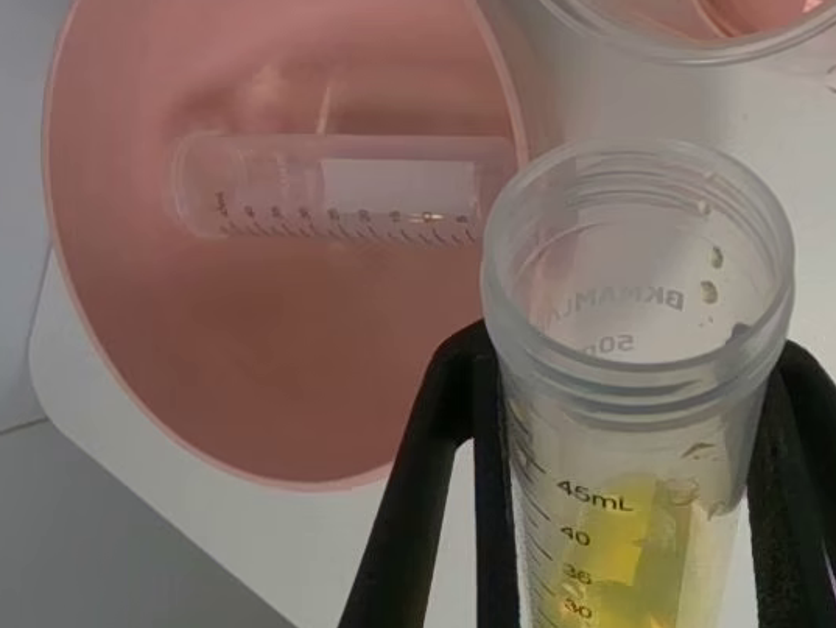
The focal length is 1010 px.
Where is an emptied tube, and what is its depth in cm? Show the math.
Pixel: (341, 189)
Endpoints: (341, 241), (342, 137)
Apparent size = √((342 − 341)² + (241 − 137)²) = 104 px
Physical size ≈ 2.8 cm
Depth = focal length × physical size ÷ apparent size = 1010 × 2.8 ÷ 104 = 27.2 cm
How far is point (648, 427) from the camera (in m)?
0.106
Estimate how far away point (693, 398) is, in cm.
10.4
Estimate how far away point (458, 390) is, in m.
0.119
